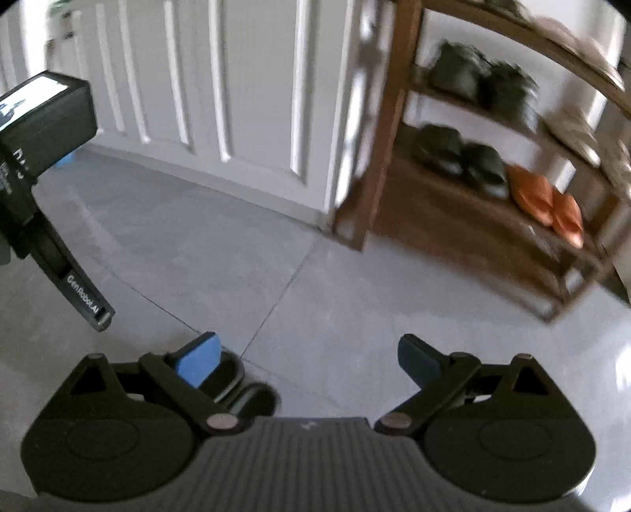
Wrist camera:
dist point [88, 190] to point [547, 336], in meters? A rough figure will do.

About 1.69 meters.

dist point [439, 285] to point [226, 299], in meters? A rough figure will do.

About 0.54 meters.

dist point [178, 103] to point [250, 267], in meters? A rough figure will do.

About 0.54 meters.

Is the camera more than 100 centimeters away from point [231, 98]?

No

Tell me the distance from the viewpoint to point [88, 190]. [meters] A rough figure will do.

Its depth is about 0.91 meters.

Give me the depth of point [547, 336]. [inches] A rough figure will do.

The camera is 25 inches from point [547, 336].

